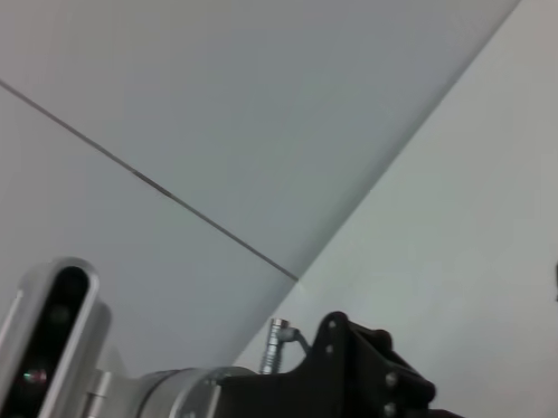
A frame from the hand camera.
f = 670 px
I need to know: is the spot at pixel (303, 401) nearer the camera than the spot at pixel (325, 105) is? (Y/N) Y.
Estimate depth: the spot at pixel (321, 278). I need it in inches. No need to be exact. About 28 inches.
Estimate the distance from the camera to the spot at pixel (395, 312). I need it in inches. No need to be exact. About 23 inches.
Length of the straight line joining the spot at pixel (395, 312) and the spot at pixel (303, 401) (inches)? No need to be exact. About 13 inches.
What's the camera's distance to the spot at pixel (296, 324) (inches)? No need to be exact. About 28 inches.
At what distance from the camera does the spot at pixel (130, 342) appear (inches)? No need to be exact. About 28 inches.
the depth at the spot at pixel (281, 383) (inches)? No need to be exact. About 11 inches.
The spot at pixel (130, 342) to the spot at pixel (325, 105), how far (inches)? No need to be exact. About 13 inches.
